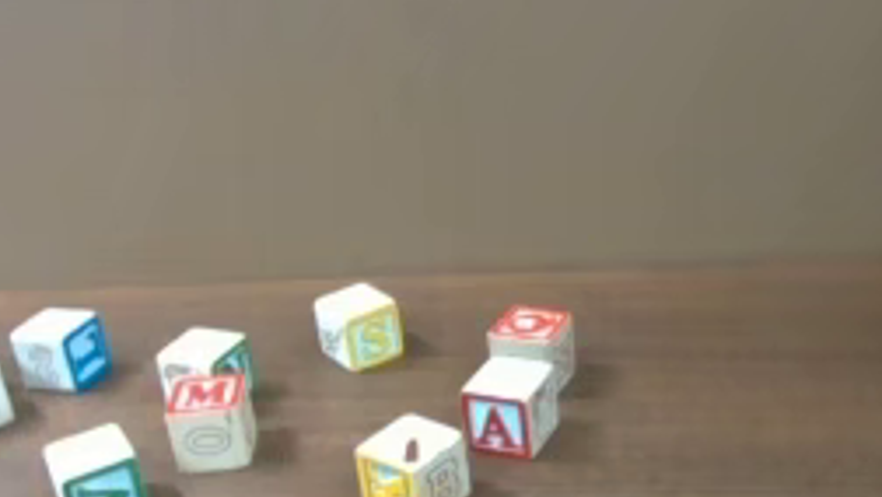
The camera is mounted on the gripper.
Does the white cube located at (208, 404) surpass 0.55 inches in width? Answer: yes
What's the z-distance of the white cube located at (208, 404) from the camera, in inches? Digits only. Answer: 18.4
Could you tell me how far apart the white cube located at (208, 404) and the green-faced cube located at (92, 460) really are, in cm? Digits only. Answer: 5.2
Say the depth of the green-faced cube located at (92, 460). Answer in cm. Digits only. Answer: 43.3
